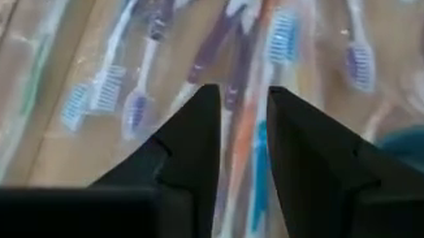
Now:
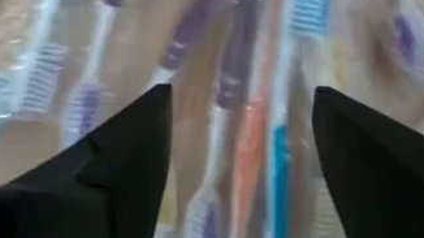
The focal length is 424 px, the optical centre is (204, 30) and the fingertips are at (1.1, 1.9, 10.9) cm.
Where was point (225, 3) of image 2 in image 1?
[228, 39]
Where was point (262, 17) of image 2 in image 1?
[253, 48]
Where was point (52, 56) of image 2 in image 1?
[116, 74]
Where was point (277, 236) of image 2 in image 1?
[257, 198]
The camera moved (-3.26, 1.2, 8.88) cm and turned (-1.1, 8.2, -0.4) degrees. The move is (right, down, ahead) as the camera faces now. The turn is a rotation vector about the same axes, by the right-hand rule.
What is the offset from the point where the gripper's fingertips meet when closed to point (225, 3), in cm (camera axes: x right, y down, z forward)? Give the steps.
In image 1: (228, 39)
Lens distortion: small
With the camera's turn undone = (228, 39) rotated by (1.1, -8.2, 0.4) degrees = (167, 31)
Shift in x = 167 - 225 = -58 px
Pixels from centre = 167 - 204 = -37 px
Depth = (focal length * move right - pixels from centre * move ahead) / shift = (424 * (-3.26) - (-37) * 8.88) / (-58) = (-1382.24 - (-328.56)) / (-58) = -1053.68 / (-58) = 18.2 cm
Right of the camera = (x - centre x) * depth / focal length = (225 - 204) * 18.2 / 424 = 0.9 cm
Down from the camera = (y - centre y) * depth / focal length = (3 - 30) * 18.2 / 424 = -1.2 cm
Offset = (right, down, depth) - fingertips = (0.9, -1.2, 18.2) - (1.1, 1.9, 10.9) = (-0.2, -3.1, 7.3) cm
Is that point where the fingertips would close? no
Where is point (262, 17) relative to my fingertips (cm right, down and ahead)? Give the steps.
In image 1: (253, 48)
Lens distortion: small
With the camera's turn undone = (253, 48) rotated by (1.1, -8.2, 0.4) degrees = (192, 40)
Shift in x = 192 - 262 = -70 px
Pixels from centre = 192 - 204 = -12 px
Depth = (focal length * move right - pixels from centre * move ahead) / shift = (424 * (-3.26) - (-12) * 8.88) / (-70) = (-1382.24 - (-106.56)) / (-70) = -1275.68 / (-70) = 18.2 cm
Right of the camera = (x - centre x) * depth / focal length = (262 - 204) * 18.2 / 424 = 2.5 cm
Down from the camera = (y - centre y) * depth / focal length = (17 - 30) * 18.2 / 424 = -0.6 cm
Offset = (right, down, depth) - fingertips = (2.5, -0.6, 18.2) - (1.1, 1.9, 10.9) = (1.4, -2.5, 7.3) cm
Is that point where the fingertips would close? no
